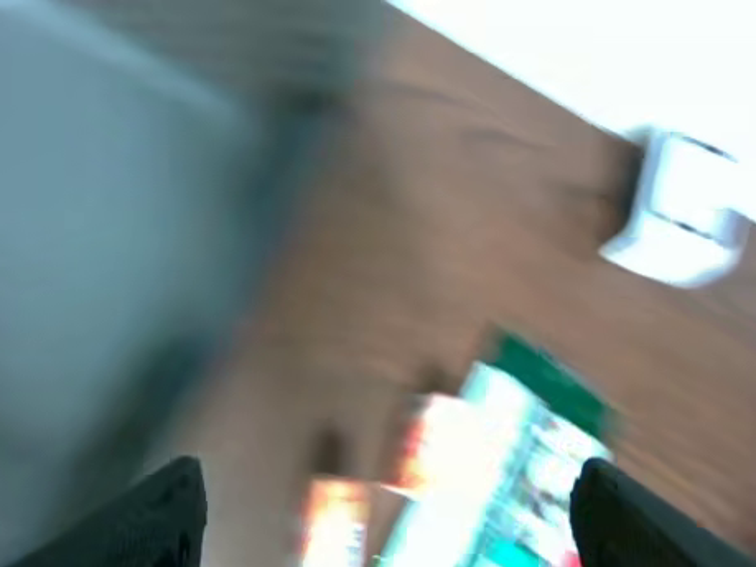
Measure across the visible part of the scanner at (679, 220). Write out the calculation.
Actual size ≈ 13.7 cm
Edge pixels: (659, 281), (706, 144)
Apparent size = √((706 − 659)² + (281 − 144)²) = 145 px
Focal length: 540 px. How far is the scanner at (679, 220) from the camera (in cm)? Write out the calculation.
Depth = focal length × actual size / apparent size = 540 × 13.7 / 145 = 51.0 cm
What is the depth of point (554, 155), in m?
0.546
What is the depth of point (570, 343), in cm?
49.8
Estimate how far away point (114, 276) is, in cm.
35.3
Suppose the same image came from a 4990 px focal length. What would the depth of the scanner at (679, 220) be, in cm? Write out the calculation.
Depth = focal length × actual size / apparent size = 4990 × 13.7 / 145 = 471.5 cm
